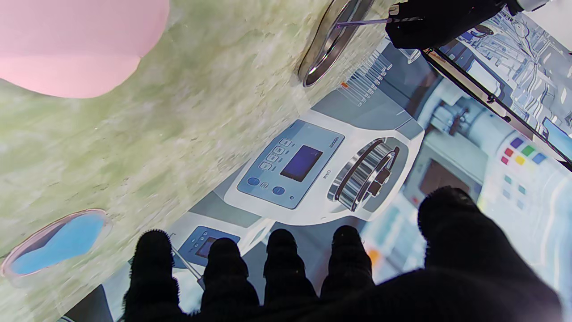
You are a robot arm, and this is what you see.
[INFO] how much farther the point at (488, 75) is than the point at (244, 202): 31 inches.
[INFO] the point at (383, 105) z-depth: 37 inches.
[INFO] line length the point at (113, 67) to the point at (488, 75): 74 inches.
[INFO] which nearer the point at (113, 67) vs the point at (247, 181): The point at (113, 67).
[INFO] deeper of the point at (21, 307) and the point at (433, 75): The point at (433, 75).
